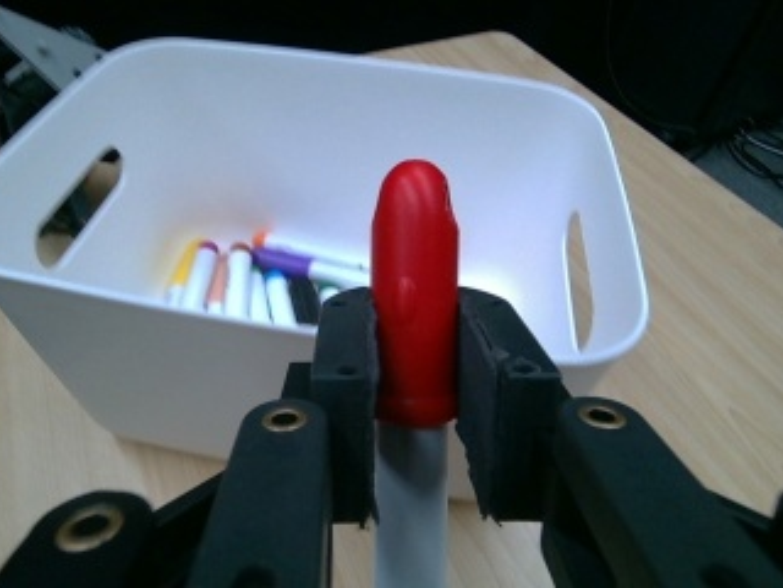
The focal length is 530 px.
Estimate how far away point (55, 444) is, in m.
0.292
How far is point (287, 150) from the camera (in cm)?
33.6
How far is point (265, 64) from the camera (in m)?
0.294
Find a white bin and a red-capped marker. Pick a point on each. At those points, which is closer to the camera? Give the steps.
White bin: pixel (218, 356), depth ≈ 19.2 cm
Red-capped marker: pixel (414, 295), depth ≈ 9.3 cm
Depths: 9.3 < 19.2
Answer: red-capped marker
